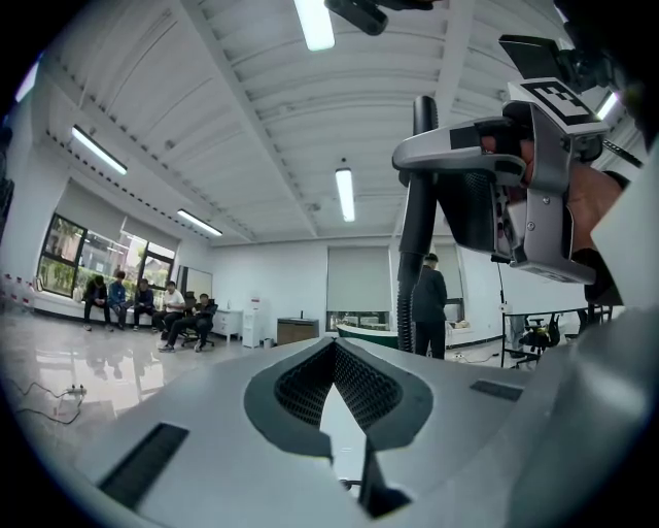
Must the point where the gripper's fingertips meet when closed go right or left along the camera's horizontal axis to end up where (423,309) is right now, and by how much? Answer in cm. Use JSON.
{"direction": "right", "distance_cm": 102.4}

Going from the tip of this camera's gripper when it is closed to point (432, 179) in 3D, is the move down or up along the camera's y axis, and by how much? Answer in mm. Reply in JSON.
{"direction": "up", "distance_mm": 130}

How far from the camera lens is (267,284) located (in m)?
3.710

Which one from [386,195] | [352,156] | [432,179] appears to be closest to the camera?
[432,179]

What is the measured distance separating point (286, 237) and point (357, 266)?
1910 mm

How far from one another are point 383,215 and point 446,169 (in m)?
3.220

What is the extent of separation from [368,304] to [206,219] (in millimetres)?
4331

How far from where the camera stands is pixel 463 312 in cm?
305.5

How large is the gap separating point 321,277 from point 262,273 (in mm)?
1574

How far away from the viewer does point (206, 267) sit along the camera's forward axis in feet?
12.858

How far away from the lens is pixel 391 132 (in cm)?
137.9

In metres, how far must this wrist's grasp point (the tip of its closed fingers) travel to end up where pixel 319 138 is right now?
2.042

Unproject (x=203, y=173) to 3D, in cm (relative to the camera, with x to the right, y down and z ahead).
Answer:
(-199.1, -137.1, 178.8)

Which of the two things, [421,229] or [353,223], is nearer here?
[421,229]

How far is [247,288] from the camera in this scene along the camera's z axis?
3736 millimetres

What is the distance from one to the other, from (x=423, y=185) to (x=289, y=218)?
3.366m

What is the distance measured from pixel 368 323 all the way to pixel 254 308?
8.537ft

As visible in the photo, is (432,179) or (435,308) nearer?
(432,179)

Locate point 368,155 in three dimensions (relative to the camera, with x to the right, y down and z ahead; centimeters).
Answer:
(44.8, -136.3, 171.7)

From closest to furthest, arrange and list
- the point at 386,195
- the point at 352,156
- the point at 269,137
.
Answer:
the point at 269,137 < the point at 352,156 < the point at 386,195

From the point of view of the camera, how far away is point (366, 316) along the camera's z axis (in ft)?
11.183

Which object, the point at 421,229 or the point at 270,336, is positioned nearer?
the point at 421,229

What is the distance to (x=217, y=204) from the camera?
2579mm

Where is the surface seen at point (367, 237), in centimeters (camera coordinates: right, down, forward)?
(85.3, -62.0, 377.3)

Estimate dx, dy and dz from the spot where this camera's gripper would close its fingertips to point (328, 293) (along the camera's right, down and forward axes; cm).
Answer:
(-9.4, 66.3, 345.9)

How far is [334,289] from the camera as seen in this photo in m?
3.589

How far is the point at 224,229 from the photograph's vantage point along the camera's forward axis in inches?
141.82
